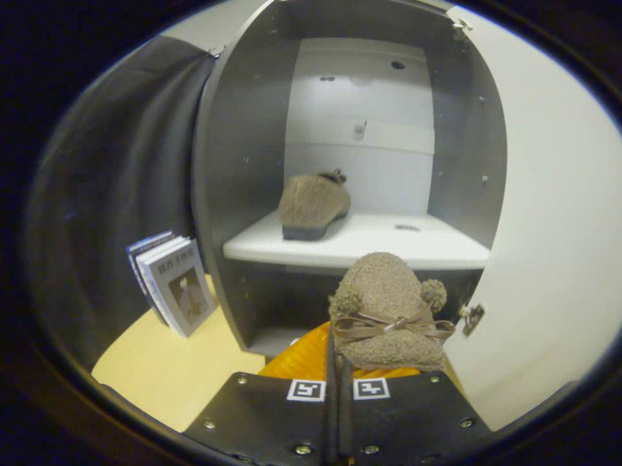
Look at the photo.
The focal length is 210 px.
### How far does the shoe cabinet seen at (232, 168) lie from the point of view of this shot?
Roughly 24.4 centimetres.

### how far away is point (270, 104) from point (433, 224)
Roughly 40.0 centimetres.

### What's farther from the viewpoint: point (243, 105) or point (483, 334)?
Point (243, 105).

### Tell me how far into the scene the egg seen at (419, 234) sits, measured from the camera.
No egg visible.

